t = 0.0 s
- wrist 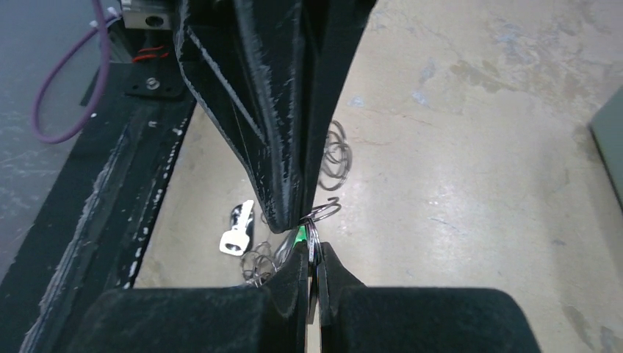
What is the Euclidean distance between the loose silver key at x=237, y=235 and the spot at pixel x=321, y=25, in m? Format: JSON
{"estimate_m": 0.237}

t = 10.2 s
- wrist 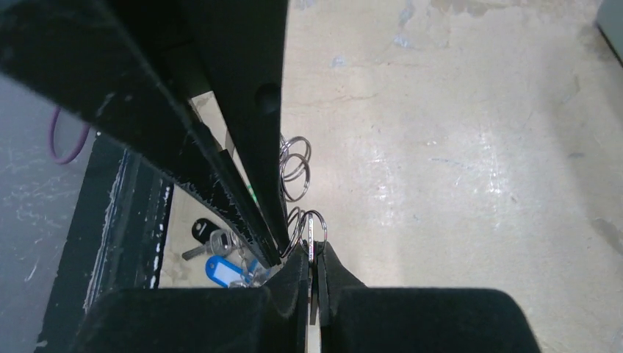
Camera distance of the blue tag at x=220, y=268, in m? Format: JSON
{"estimate_m": 0.285}

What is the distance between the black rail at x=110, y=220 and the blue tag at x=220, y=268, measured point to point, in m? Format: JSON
{"estimate_m": 0.140}

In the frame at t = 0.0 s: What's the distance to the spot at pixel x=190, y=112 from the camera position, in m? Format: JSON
{"estimate_m": 0.356}

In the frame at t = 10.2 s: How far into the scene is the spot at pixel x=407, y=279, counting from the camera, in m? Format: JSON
{"estimate_m": 0.250}

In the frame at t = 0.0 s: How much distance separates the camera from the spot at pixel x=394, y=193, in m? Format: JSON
{"estimate_m": 0.306}

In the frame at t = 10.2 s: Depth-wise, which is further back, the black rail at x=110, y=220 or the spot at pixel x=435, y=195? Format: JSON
{"estimate": "black rail at x=110, y=220"}

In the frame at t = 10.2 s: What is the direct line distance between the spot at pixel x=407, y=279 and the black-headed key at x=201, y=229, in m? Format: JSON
{"estimate_m": 0.193}

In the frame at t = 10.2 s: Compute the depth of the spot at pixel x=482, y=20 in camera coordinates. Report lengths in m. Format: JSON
{"estimate_m": 0.322}

